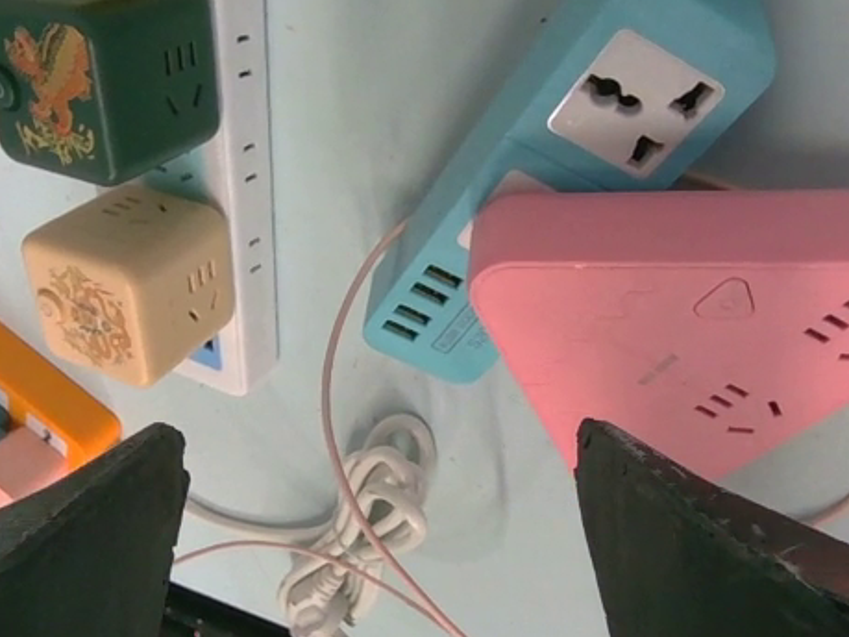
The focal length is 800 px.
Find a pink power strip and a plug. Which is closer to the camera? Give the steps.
Pink power strip: at (700, 317), depth ≈ 21.7 cm
Plug: at (128, 258), depth ≈ 28.3 cm
Compare the depths: 21.7 < 28.3
Closer to the camera: pink power strip
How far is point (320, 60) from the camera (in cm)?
29.8
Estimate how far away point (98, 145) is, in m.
0.250
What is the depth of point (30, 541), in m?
0.087
